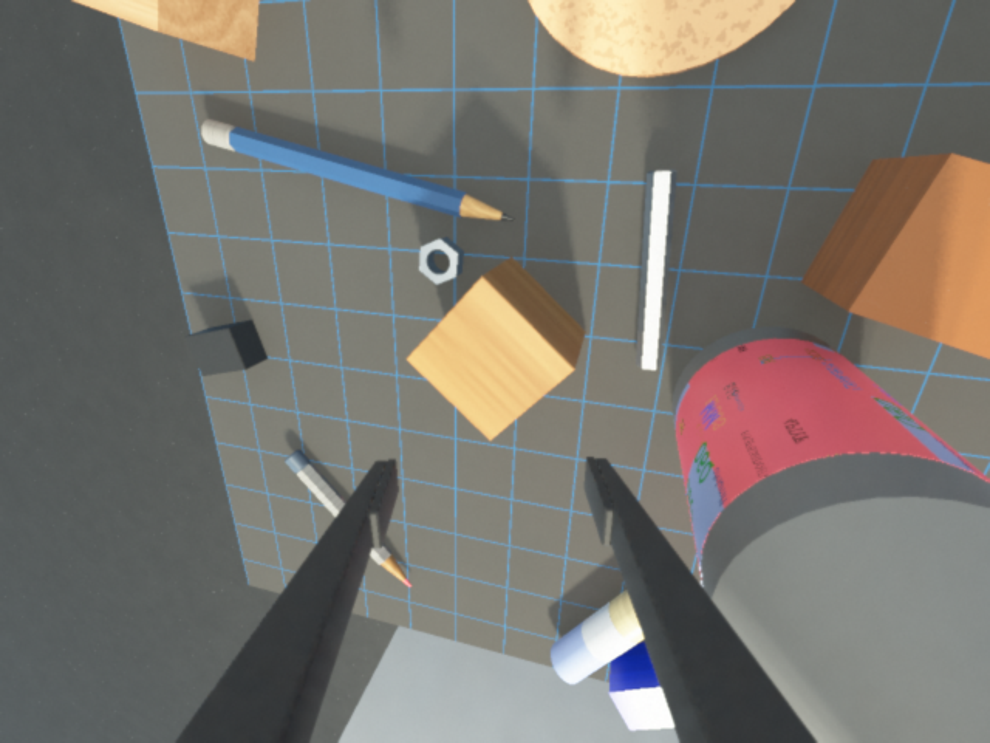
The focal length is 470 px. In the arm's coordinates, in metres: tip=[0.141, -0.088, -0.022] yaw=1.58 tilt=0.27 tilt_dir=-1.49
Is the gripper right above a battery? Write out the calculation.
Battery: at (596, 640)
Where the gripper would land: (520, 411)
Error right in the picture ≈ 0.035 m
Error up in the picture ≈ -0.133 m
Picture right, in the arm's axes = (cos(yaw), sin(yaw)) = (cos(1.58), sin(1.58)) = (-0.009, 1.000)
Picture up, in the arm's axes = (-sin(yaw), cos(yaw)) = (-1.000, -0.009)
Move = error right × picture right + error up × picture up = 0.035 × (-0.009, 1.000) + (-0.133) × (-1.000, -0.009) = (0.133, 0.036) m
Target = tip + move = (0.141, -0.088) + (0.133, 0.036) = (0.274, -0.052) m
Length of the move = √(0.133² + 0.036²) = 0.138 m
Lined up (within 0.02 m)? 0.138 ≥ 0.02, so no
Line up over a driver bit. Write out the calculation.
Driver bit: at (655, 267)
Where the gripper would land: (520, 411)
Error right in the picture ≈ 0.041 m
Error up in the picture ≈ 0.047 m
Picture right, in the arm's axes = (cos(yaw), sin(yaw)) = (cos(1.58), sin(1.58)) = (-0.009, 1.000)
Picture up, in the arm's axes = (-sin(yaw), cos(yaw)) = (-1.000, -0.009)
Move = error right × picture right + error up × picture up = 0.041 × (-0.009, 1.000) + 0.047 × (-1.000, -0.009) = (-0.047, 0.041) m
Target = tip + move = (0.141, -0.088) + (-0.047, 0.041) = (0.094, -0.047) m
Length of the move = √((-0.047)² + 0.041²) = 0.062 m
Lined up to begin with (within 0.02 m)? 0.062 ≥ 0.02, so no
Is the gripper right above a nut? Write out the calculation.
Nut: at (430, 265)
Where the gripper would land: (520, 411)
Error right in the picture ≈ -0.048 m
Error up in the picture ≈ 0.043 m
Picture right, in the arm's axes = (cos(yaw), sin(yaw)) = (cos(1.58), sin(1.58)) = (-0.009, 1.000)
Picture up, in the arm's axes = (-sin(yaw), cos(yaw)) = (-1.000, -0.009)
Move = error right × picture right + error up × picture up = -0.048 × (-0.009, 1.000) + 0.043 × (-1.000, -0.009) = (-0.043, -0.048) m
Target = tip + move = (0.141, -0.088) + (-0.043, -0.048) = (0.098, -0.136) m
Length of the move = √((-0.043)² + (-0.048)²) = 0.064 m
Lined up (within 0.02 m)? 0.064 ≥ 0.02, so no
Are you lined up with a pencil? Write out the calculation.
Pencil: at (348, 171)
Where the gripper would land: (520, 411)
Error right in the picture ≈ -0.079 m
Error up in the picture ≈ 0.080 m
Picture right, in the arm's axes = (cos(yaw), sin(yaw)) = (cos(1.58), sin(1.58)) = (-0.009, 1.000)
Picture up, in the arm's axes = (-sin(yaw), cos(yaw)) = (-1.000, -0.009)
Move = error right × picture right + error up × picture up = -0.079 × (-0.009, 1.000) + 0.080 × (-1.000, -0.009) = (-0.079, -0.080) m
Target = tip + move = (0.141, -0.088) + (-0.079, -0.080) = (0.062, -0.168) m
Length of the move = √((-0.079)² + (-0.080)²) = 0.112 m
Lined up (within 0.02 m)? 0.112 ≥ 0.02, so no
